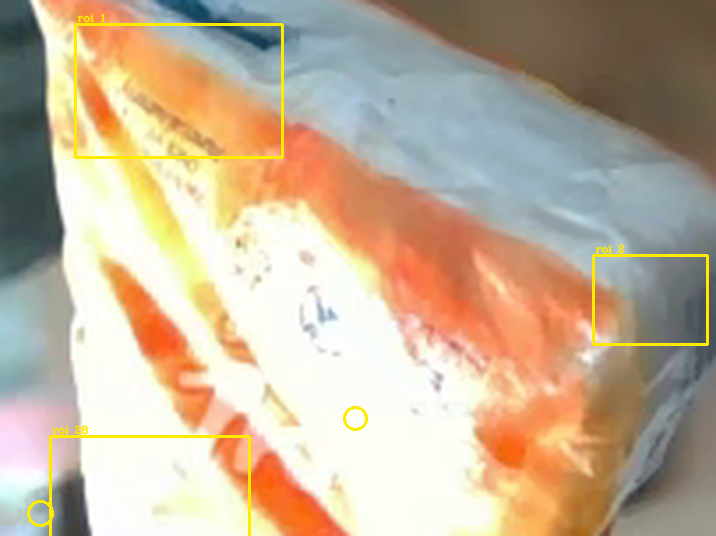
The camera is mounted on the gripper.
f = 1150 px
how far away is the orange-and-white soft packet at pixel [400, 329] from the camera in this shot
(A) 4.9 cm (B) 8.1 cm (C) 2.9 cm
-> B
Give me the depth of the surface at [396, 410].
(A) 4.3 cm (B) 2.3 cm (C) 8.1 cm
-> C
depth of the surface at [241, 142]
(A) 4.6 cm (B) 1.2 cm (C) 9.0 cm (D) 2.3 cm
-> C
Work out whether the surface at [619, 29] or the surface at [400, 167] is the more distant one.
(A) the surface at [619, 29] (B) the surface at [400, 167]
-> A
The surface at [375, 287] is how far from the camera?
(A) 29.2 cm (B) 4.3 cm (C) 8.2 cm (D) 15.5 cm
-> C
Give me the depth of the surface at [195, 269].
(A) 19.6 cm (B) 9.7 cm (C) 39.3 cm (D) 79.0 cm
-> B
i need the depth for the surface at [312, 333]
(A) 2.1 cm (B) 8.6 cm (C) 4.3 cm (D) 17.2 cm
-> B
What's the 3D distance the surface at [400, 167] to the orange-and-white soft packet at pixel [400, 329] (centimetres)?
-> 1.2 cm.
